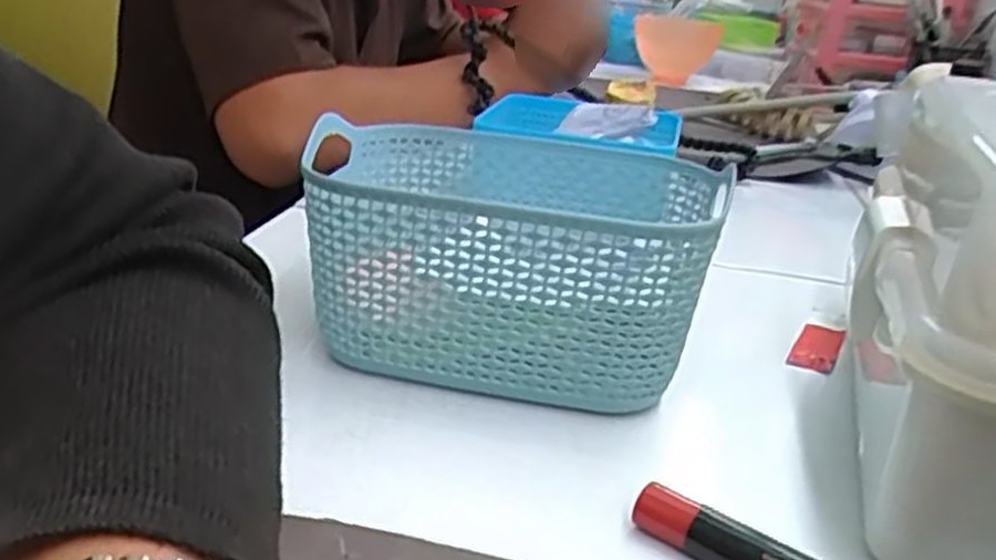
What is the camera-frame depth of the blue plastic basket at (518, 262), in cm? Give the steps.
Opposite edges: (306, 229), (700, 295)
Real span parallel to the image plane ≈ 17.4 cm
Span in the image = √((700 − 306)² + (295 − 229)²) = 399 px
Focal length ≈ 870 px
Depth = focal length × real span / span in the image = 870 × 17.4 / 399 = 37.9 cm
